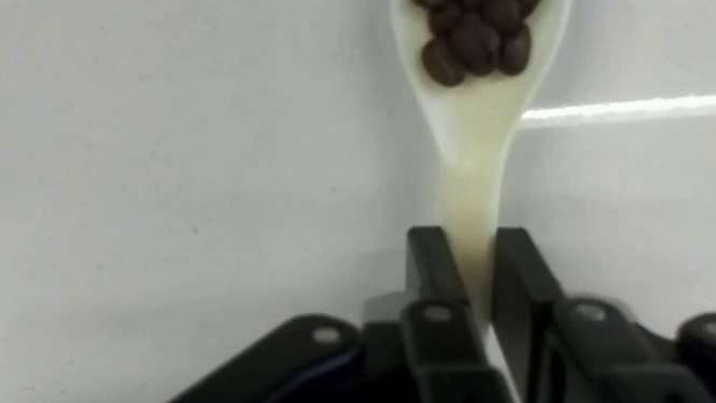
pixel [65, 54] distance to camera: 7.0 inches
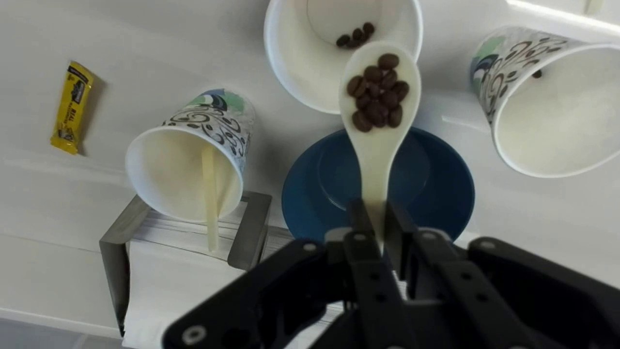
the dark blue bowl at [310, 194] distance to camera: 14.5 inches
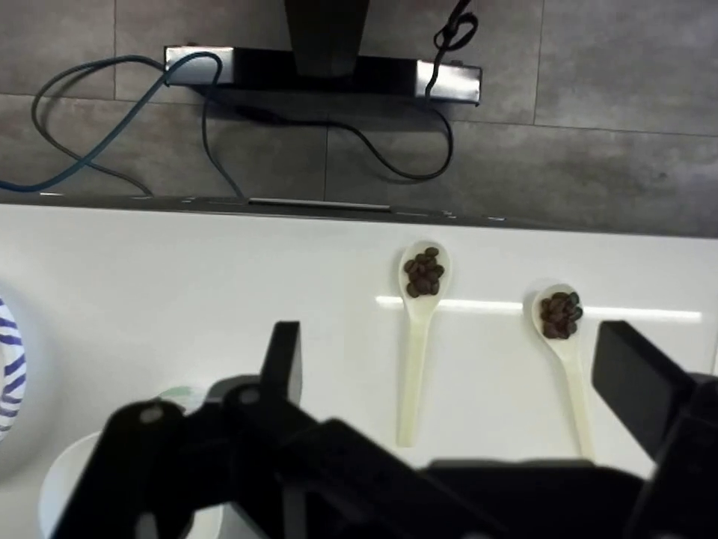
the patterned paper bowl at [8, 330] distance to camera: 13.0 inches
